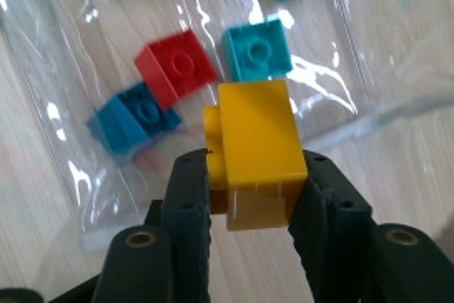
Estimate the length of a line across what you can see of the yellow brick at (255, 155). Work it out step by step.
Physical size: about 4.0 cm
Edge pixels: (250, 83), (261, 229)
Apparent size = sqrt((261 - 250)^2 + (229 - 83)^2) = 146 px
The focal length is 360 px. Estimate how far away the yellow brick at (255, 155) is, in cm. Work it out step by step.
Distance = focal length * physical size / apparent size = 360 * 4.0 / 146 = 9.9 cm
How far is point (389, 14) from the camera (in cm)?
23.7
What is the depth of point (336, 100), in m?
0.23
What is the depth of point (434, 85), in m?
0.25
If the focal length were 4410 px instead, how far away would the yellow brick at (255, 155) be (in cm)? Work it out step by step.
Distance = focal length * physical size / apparent size = 4410 * 4.0 / 146 = 120.8 cm
